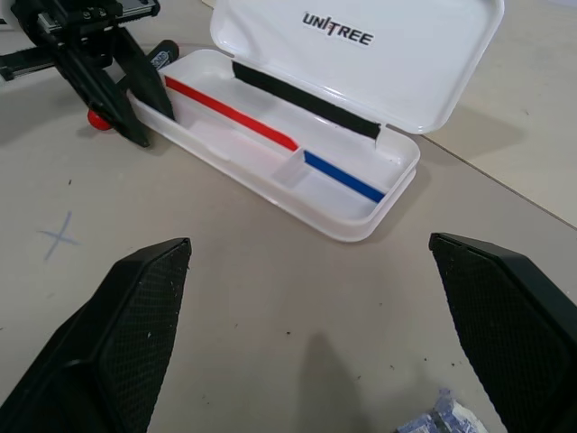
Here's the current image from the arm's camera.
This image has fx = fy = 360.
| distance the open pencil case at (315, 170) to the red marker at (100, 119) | 15 cm. |
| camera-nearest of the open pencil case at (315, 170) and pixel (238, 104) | The open pencil case at (315, 170). |
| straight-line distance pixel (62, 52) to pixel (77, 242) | 12 cm. |
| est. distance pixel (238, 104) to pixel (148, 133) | 7 cm. |
